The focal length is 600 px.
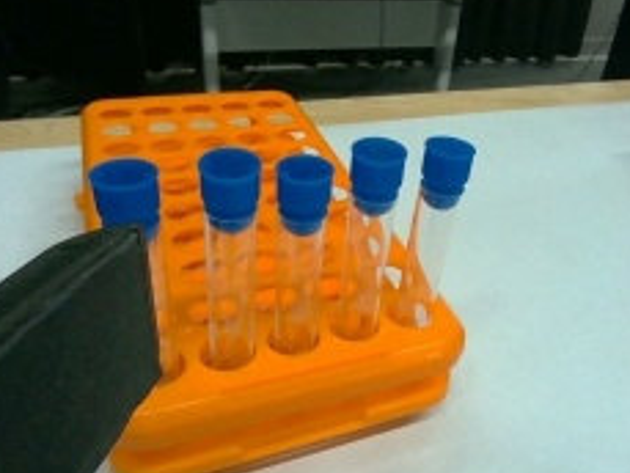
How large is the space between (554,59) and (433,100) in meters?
2.39

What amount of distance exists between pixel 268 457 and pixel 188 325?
0.06 metres

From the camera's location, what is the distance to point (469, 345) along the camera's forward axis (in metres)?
0.28

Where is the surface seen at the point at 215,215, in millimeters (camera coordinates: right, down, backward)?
(-25, -6, -162)

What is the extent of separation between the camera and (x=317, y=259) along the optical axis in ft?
0.61

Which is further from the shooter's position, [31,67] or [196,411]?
[31,67]

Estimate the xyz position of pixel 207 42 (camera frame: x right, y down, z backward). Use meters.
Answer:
(-0.290, -0.537, -1.683)

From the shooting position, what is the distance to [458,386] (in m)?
0.25

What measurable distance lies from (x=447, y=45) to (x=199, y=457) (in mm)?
1866

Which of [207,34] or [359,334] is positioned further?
[207,34]

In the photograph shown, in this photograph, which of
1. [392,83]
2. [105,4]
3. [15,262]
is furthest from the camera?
[392,83]

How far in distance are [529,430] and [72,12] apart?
5.767ft

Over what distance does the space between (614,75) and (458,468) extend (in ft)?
5.37

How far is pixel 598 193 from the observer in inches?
15.78

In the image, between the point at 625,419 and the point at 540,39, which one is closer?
the point at 625,419

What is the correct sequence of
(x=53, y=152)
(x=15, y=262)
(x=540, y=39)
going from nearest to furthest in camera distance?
(x=15, y=262) → (x=53, y=152) → (x=540, y=39)

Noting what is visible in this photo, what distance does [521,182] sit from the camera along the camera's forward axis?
0.41 metres

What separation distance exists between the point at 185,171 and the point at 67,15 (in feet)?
5.32

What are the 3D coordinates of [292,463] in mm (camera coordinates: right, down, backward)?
(-7, 83, -223)

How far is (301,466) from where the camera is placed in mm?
222

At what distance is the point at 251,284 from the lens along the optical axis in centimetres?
18.2

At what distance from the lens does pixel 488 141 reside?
18.11 inches

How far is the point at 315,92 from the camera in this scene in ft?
7.06
